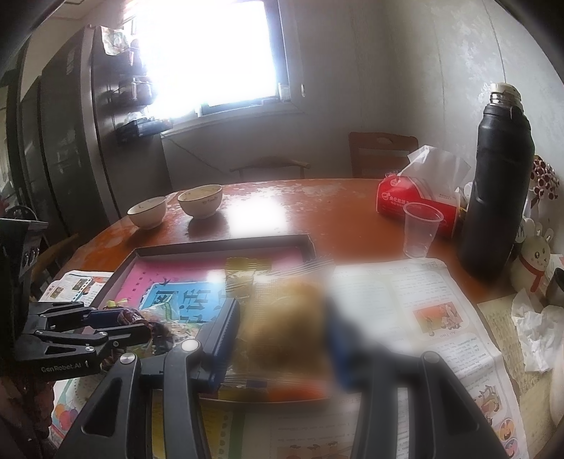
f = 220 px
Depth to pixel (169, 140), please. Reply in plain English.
It's about 1218 mm away.
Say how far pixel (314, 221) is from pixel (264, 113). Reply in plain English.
Roughly 1011 mm.
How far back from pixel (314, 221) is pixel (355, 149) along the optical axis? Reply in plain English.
Close to 610 mm.
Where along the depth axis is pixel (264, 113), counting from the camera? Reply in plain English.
I'd estimate 1170 mm.
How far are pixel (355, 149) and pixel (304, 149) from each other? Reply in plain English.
Roughly 323 mm in a straight line.
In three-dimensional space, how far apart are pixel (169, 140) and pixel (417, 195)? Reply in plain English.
They're about 1411 mm apart.
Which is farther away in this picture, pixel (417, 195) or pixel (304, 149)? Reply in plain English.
Pixel (304, 149) is the more distant one.
